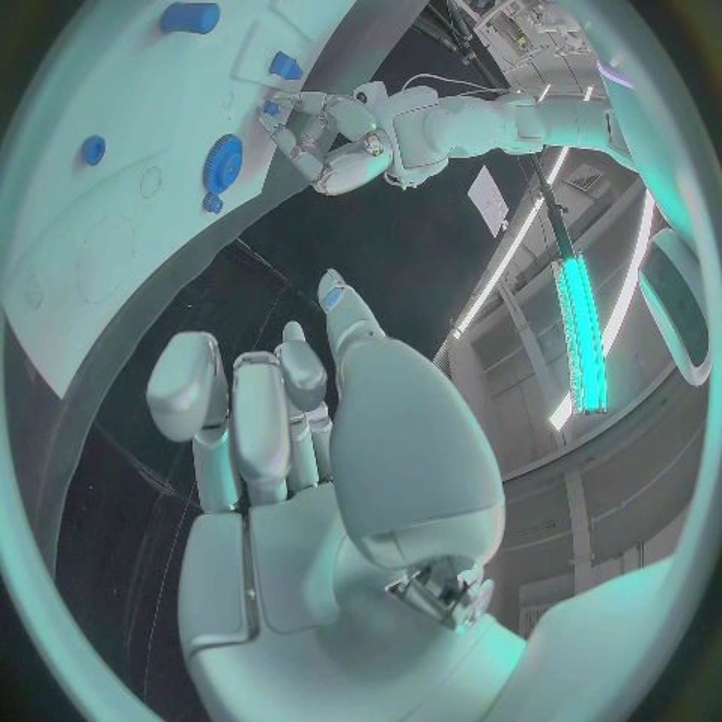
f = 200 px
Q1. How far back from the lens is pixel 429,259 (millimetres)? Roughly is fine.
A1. roughly 936 mm

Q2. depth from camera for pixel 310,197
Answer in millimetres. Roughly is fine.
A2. roughly 727 mm

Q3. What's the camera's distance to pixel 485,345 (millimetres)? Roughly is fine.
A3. roughly 2583 mm

